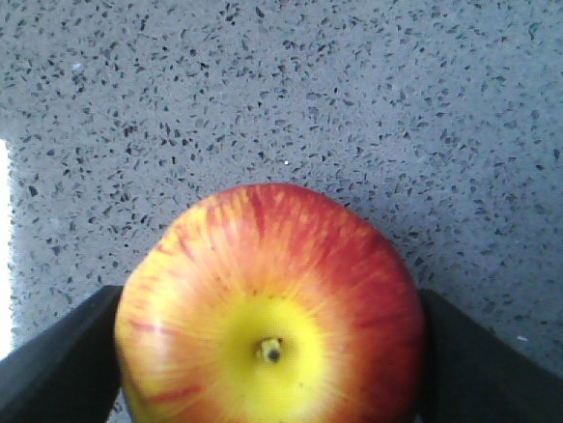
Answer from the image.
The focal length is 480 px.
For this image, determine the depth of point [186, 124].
161 mm
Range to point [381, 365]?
89 mm
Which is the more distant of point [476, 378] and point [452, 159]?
Point [452, 159]
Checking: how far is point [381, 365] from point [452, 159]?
95 mm
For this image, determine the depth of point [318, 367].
89 mm
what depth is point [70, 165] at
158 mm
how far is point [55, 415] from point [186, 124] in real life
103 mm
